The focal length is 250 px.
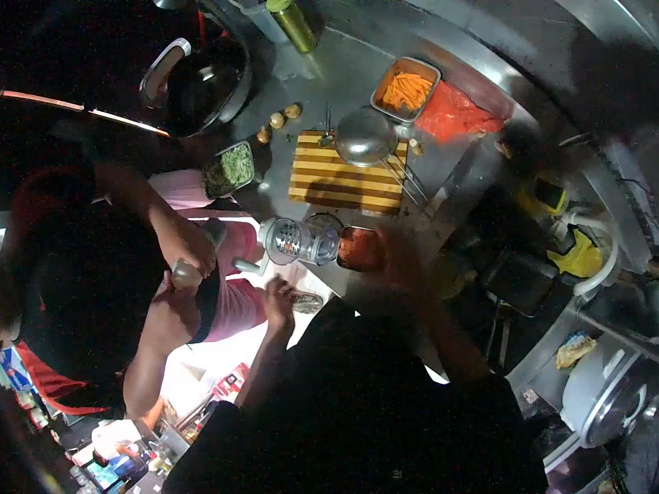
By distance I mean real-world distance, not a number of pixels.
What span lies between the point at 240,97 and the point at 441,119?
62.1 cm

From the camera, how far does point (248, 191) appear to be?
0.736 meters

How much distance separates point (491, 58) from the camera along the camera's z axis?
359 mm

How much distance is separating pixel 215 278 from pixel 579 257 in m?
1.150

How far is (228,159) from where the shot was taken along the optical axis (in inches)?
26.24

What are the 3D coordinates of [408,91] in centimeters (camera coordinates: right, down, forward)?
(20.4, -42.9, 57.6)

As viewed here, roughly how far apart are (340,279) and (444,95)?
1.852 ft

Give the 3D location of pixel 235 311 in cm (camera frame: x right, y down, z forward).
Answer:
(-35.1, 23.6, 87.8)

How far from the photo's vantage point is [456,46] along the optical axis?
396mm

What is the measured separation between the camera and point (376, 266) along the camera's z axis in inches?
22.94

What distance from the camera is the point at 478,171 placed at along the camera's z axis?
56.9cm

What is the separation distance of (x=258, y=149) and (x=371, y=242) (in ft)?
1.453

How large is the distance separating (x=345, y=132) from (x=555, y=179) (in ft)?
1.876

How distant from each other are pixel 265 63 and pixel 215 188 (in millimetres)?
469

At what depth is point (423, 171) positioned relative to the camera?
0.602m

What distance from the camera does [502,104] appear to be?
1.452ft

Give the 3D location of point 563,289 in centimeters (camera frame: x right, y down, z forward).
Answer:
(77.9, 15.2, 57.0)

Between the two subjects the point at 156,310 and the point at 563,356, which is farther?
the point at 563,356

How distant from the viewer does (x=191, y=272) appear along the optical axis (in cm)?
50.2

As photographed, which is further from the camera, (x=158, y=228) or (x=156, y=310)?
(x=158, y=228)
